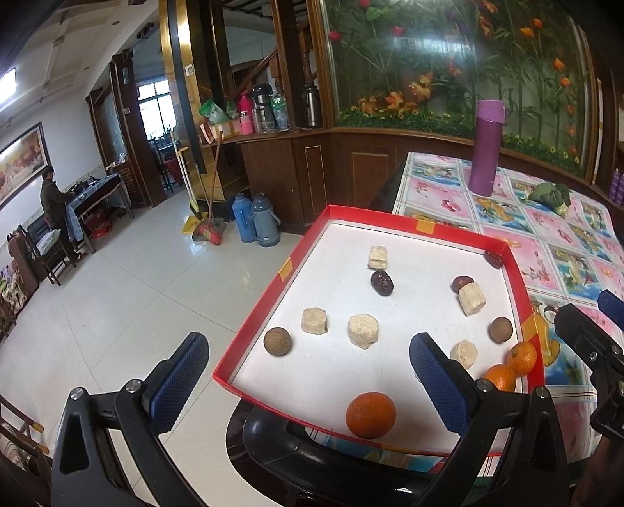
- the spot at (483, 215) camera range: 14 inches.
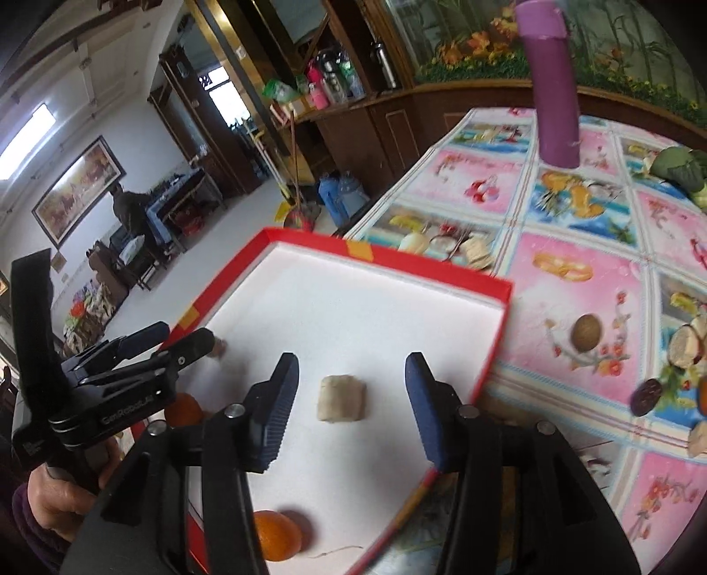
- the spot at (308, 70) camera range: 55 inches.
